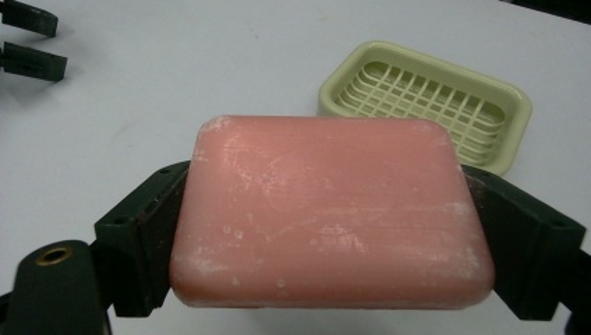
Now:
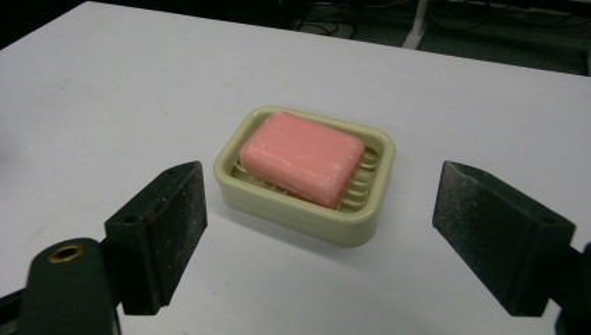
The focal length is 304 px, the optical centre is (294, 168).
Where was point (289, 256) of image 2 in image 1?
hidden
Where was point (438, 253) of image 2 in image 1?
hidden
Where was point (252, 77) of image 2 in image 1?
[352, 15]
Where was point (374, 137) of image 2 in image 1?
[505, 93]
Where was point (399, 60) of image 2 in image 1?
[525, 22]
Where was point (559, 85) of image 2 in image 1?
out of view
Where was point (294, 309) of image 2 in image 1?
hidden
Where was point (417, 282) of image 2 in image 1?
hidden
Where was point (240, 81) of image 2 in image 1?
[338, 17]
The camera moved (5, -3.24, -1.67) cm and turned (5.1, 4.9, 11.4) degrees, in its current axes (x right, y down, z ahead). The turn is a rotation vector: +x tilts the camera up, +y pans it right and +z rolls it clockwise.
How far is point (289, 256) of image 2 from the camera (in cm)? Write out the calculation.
Match in image 1: hidden, so can't triangulate
Depth ≈ 20.9 cm
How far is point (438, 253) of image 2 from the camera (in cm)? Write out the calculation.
Match in image 1: hidden, so can't triangulate
Depth ≈ 20.0 cm
